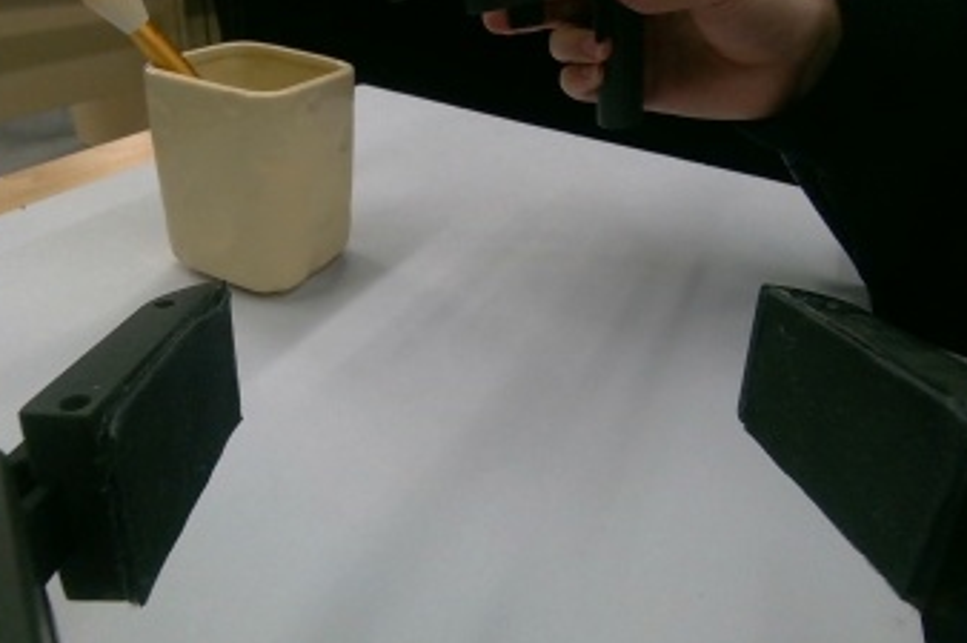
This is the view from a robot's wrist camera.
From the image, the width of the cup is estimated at 9.7 cm.
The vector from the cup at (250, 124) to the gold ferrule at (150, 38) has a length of 6.6 cm.
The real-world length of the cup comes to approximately 13.8 cm.
